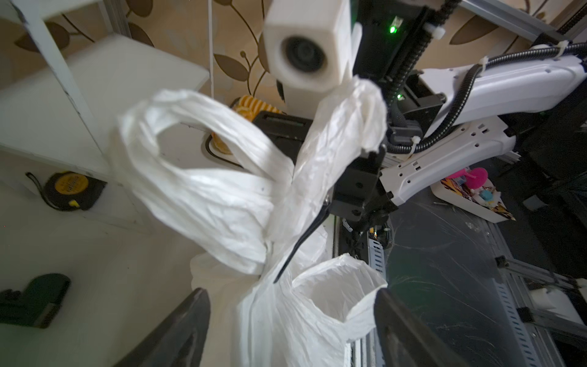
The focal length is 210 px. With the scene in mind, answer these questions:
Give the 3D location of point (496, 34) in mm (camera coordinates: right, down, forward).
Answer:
(455, -310, 455)

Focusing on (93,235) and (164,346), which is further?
(93,235)

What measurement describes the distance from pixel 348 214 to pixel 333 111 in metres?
0.10

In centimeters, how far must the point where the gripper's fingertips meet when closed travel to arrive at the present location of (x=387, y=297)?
4.1

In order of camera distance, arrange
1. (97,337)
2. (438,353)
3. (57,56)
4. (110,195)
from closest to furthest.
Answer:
(438,353) → (57,56) → (97,337) → (110,195)

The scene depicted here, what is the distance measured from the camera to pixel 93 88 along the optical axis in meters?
0.32

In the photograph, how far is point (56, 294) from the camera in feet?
0.94

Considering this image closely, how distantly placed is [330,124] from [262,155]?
0.03 meters

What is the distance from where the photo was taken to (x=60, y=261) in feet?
1.05

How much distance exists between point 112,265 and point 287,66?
0.42m

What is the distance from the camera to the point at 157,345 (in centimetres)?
6.2

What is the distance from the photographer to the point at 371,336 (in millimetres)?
387

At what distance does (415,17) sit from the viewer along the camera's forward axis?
146mm

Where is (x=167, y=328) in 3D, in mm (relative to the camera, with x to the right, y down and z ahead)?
(-42, 45, 69)

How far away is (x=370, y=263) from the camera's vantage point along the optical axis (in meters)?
0.47

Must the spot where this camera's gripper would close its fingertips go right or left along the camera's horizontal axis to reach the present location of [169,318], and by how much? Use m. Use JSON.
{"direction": "left", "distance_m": 0.043}

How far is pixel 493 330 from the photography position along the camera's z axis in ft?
1.54

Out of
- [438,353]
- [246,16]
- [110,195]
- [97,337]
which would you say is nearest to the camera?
[438,353]

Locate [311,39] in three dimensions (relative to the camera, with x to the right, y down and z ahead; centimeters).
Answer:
(0.7, -5.2, 7.9)

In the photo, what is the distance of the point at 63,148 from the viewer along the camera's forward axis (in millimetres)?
256

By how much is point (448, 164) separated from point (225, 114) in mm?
394

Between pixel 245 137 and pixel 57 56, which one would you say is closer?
pixel 245 137

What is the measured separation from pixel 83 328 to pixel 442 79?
0.56m

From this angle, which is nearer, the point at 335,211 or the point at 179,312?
the point at 179,312

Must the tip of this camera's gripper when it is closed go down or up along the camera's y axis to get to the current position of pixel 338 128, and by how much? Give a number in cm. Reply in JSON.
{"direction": "up", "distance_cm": 7.2}

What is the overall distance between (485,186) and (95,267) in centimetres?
110.5

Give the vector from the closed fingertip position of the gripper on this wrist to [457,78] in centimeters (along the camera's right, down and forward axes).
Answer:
(18.5, -16.1, 13.5)
